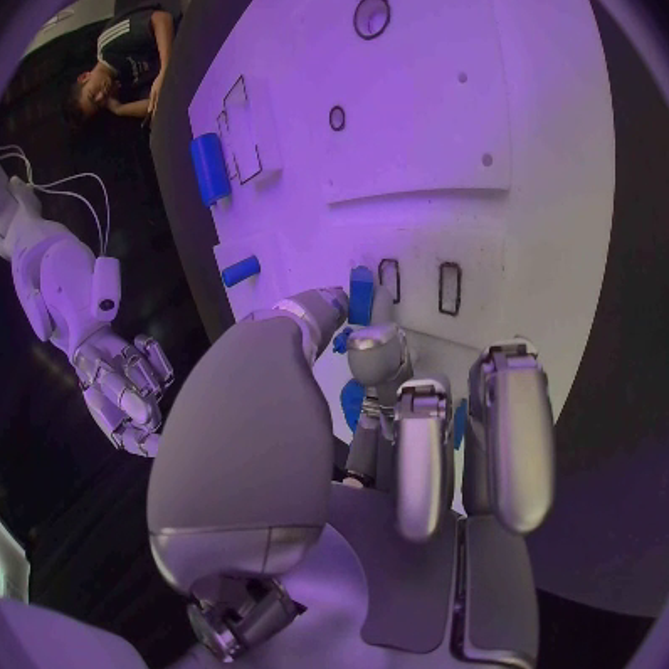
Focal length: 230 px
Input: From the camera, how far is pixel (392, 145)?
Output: Roughly 0.100 m.
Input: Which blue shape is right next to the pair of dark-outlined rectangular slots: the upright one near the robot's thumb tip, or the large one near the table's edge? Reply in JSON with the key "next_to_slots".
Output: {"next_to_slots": "the upright one near the robot's thumb tip"}
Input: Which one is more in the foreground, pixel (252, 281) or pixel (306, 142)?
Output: Pixel (306, 142).
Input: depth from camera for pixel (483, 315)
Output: Roughly 0.101 m.
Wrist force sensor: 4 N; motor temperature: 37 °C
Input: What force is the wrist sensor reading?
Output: The wrist force sensor reads 4 N.
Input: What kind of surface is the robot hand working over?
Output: It is working over a pale table that looks purple in the lighting.
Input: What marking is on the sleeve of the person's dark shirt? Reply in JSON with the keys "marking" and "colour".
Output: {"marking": "stripes", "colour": "white"}
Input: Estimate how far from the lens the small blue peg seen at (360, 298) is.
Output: Roughly 0.127 m.
